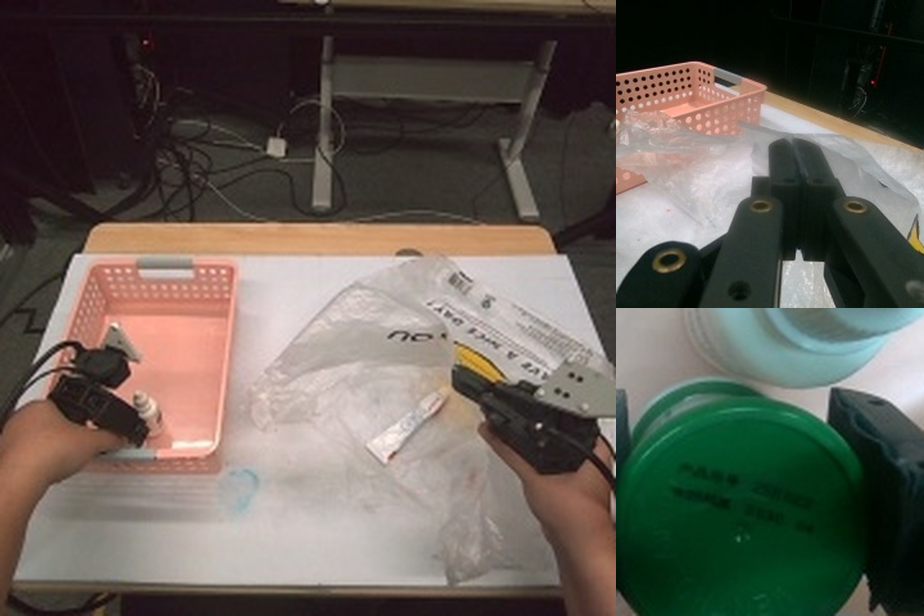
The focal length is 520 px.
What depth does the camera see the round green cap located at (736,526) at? 3.0 inches.
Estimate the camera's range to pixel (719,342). 2.9 inches.
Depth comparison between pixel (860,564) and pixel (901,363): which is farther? Pixel (901,363).
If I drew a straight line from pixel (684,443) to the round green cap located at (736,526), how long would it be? 0.6 inches.
